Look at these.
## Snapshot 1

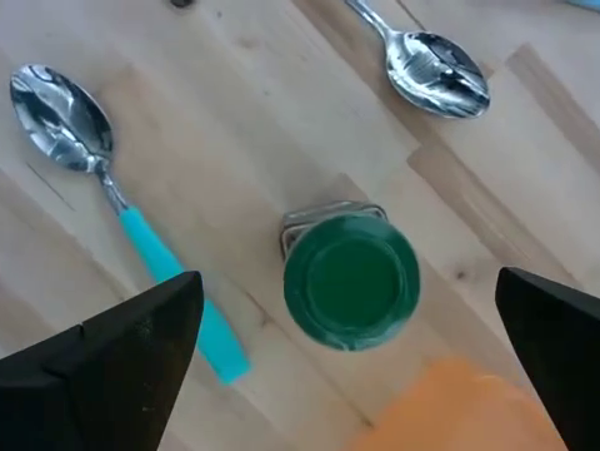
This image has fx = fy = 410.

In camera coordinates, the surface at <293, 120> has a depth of 22.9 cm.
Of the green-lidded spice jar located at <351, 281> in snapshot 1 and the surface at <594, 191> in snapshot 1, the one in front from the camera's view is the green-lidded spice jar located at <351, 281> in snapshot 1.
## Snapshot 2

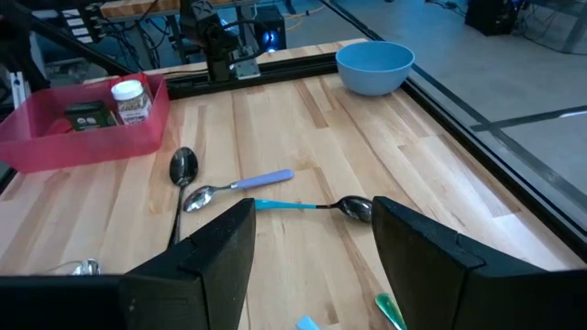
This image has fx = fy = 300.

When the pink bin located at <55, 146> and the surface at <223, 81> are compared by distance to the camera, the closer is the pink bin located at <55, 146>.
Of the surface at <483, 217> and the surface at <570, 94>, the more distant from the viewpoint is the surface at <570, 94>.
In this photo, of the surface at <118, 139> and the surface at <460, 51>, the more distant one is the surface at <460, 51>.
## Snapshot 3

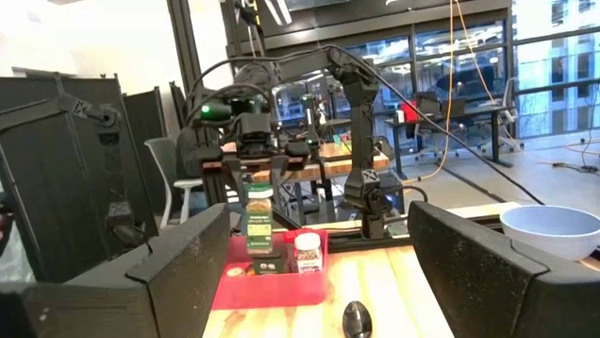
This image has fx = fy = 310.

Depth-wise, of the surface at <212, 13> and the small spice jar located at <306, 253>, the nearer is the small spice jar located at <306, 253>.
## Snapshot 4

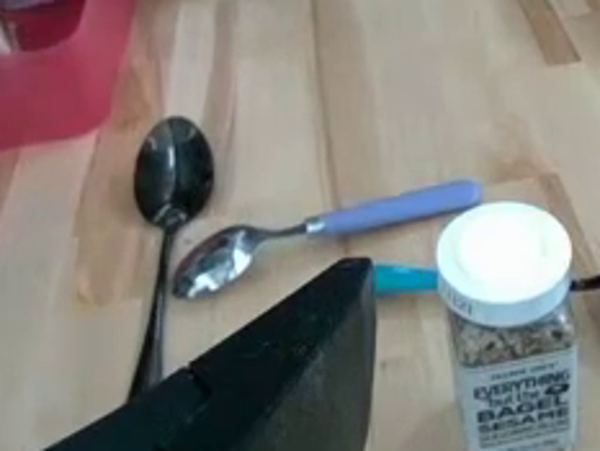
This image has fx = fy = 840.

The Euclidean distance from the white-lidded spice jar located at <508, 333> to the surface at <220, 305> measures 19.0 cm.
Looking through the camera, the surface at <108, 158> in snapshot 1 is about 22.5 cm away.
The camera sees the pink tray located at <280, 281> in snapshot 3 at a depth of 53.5 cm.
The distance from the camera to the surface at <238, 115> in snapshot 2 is 58.6 cm.
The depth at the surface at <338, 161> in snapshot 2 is 46.5 cm.
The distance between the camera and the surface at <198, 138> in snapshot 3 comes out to 52.8 cm.
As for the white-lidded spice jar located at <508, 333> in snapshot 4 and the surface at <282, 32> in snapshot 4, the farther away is the surface at <282, 32> in snapshot 4.
